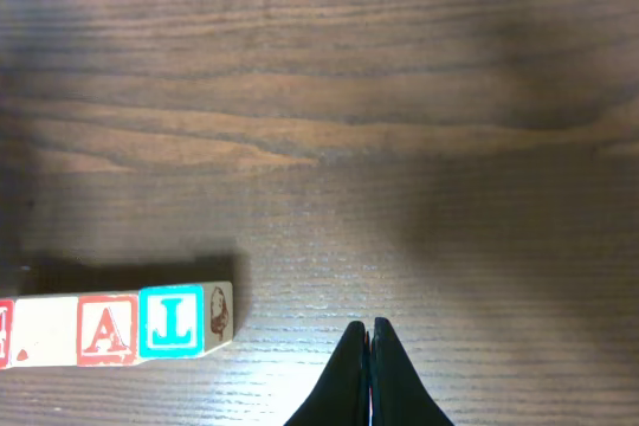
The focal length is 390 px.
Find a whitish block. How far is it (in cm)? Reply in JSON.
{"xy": [43, 344], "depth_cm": 16.8}
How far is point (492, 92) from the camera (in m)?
0.19
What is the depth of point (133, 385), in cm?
19.2
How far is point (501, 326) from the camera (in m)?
0.18
